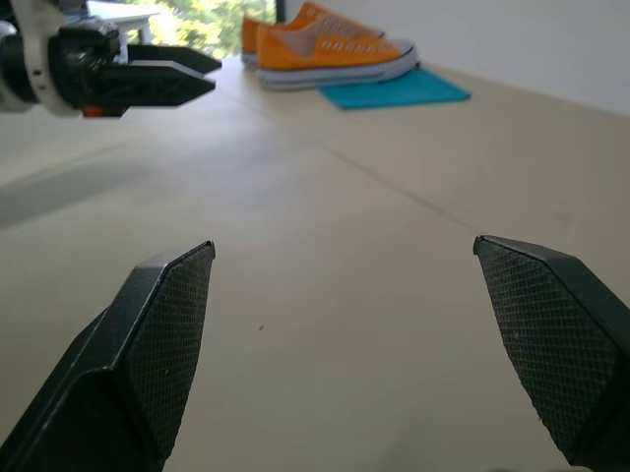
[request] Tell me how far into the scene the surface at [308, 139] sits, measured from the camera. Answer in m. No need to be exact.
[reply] Roughly 0.43 m
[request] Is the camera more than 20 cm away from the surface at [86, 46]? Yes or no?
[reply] Yes
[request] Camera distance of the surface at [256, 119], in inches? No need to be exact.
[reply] Roughly 19 in
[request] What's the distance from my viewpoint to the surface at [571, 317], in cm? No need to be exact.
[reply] Roughly 7 cm
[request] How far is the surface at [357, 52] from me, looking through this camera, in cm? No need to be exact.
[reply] Roughly 59 cm
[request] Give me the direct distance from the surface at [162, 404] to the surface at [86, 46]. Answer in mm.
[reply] Roughly 281 mm
